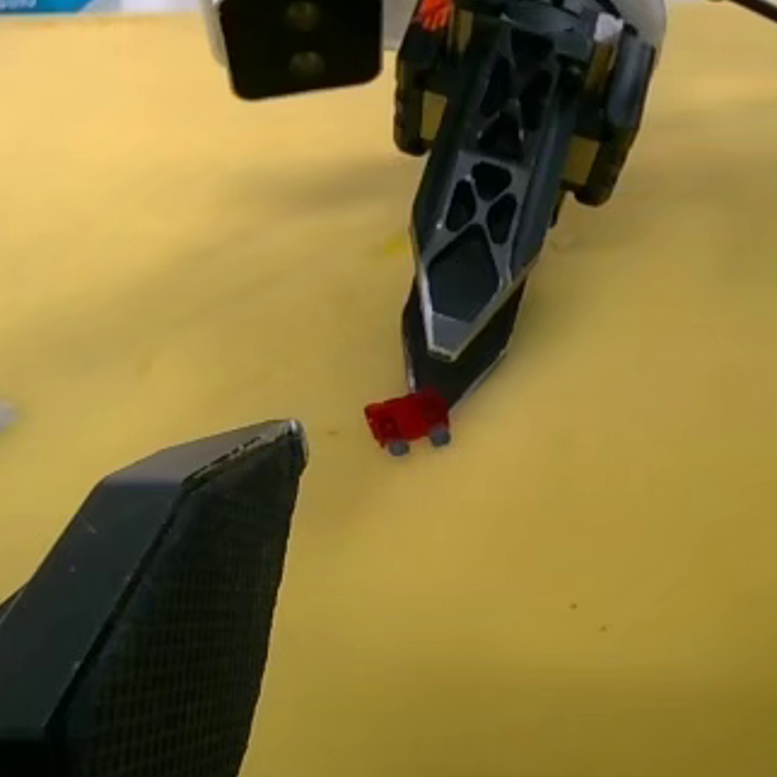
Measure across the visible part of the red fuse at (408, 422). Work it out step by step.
Physical size ≈ 1.8 cm
Endpoints: (370, 431), (448, 414)
Size in the image = sqrt((448 - 370)^2 + (431 - 414)^2) = 80 px
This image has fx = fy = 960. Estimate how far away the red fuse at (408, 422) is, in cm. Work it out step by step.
Depth = focal length * physical size / size in the image = 960 * 1.8 / 80 = 21.6 cm
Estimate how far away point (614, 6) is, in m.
0.251
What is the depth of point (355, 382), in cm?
24.3
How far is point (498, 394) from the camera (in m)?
0.234
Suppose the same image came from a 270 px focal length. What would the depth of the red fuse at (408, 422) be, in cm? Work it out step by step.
Depth = focal length * physical size / size in the image = 270 * 1.8 / 80 = 6.1 cm
